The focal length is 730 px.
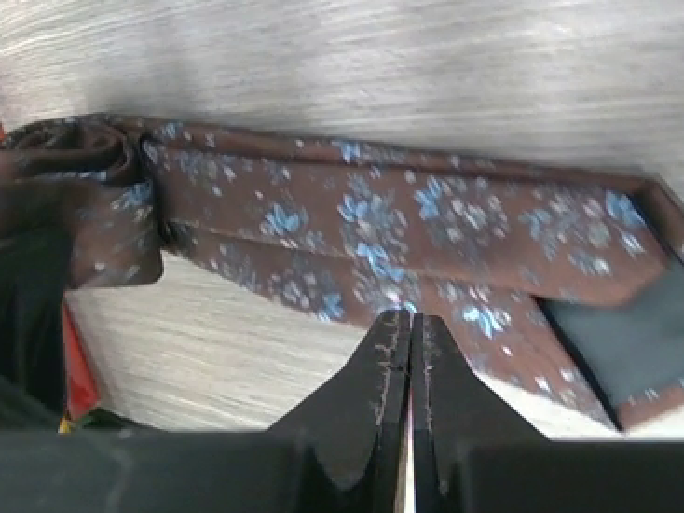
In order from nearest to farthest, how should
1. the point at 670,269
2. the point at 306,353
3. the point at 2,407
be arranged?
the point at 670,269
the point at 2,407
the point at 306,353

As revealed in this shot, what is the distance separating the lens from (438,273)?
0.750ft

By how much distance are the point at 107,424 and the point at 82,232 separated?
0.776ft

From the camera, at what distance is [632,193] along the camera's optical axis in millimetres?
179

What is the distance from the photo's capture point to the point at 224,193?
0.922 ft

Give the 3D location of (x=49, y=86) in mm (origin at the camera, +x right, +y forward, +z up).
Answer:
(-136, 356, 80)

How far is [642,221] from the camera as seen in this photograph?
0.582ft

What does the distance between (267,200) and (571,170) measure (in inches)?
4.55

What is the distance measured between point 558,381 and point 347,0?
13.2 centimetres

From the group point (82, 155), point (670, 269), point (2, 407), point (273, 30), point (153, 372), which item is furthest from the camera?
point (153, 372)

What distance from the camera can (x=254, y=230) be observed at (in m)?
0.278

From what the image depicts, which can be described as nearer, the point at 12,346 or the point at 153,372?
the point at 12,346

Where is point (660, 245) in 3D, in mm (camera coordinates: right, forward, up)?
(81, 178, 3)

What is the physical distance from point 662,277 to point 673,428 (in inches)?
2.12

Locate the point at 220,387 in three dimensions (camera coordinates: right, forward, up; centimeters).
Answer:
(-5.9, 37.5, -6.5)

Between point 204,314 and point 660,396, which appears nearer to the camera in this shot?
point 660,396

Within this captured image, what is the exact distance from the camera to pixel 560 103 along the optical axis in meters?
0.188

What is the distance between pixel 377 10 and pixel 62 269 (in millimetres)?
153

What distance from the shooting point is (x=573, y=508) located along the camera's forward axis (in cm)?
3.2

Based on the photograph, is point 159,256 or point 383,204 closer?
point 383,204

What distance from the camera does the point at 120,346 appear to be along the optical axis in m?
0.429

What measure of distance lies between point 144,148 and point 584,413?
7.75 inches

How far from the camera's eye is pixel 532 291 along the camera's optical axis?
0.681 ft
